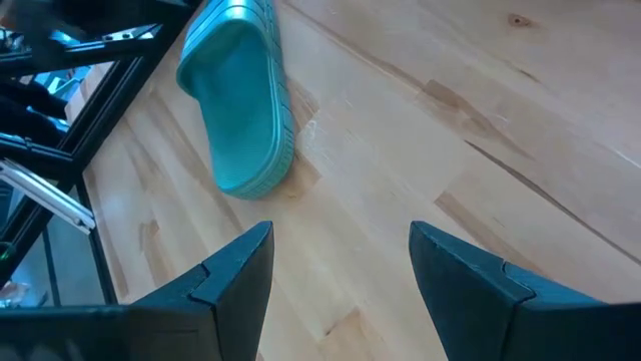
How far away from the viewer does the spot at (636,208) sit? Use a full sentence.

The z-distance from the camera to the spot at (636,208) is 165 millimetres.

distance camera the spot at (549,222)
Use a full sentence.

In camera coordinates, the spot at (549,222) has a depth of 182 millimetres.

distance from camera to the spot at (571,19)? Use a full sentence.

The z-distance from the camera to the spot at (571,19) is 202 millimetres.

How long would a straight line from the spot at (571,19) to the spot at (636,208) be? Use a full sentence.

Measured point to point, the spot at (571,19) and the spot at (636,208) are 120 millimetres apart.

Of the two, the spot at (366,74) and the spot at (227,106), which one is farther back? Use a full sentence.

Between the spot at (227,106) and the spot at (366,74), the one that lies farther from the camera is the spot at (227,106).

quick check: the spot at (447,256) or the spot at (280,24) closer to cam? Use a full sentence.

Measured from the camera, the closer of the spot at (447,256) and the spot at (280,24) is the spot at (447,256).

